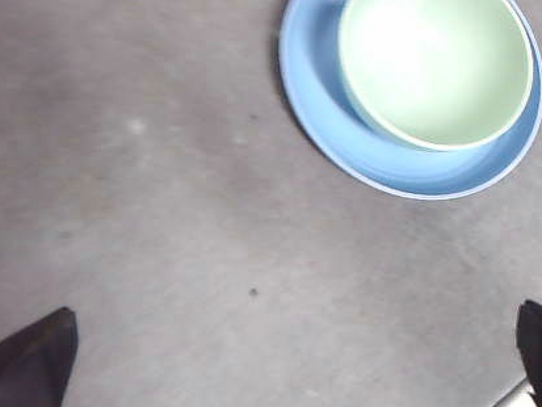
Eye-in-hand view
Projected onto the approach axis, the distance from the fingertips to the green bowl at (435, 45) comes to 0.374m.
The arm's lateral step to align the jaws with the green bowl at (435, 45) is 0.106m to the right.
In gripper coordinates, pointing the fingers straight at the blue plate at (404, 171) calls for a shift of 0.075m to the right and 0.075m down.
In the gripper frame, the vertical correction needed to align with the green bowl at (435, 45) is 0.004m up.
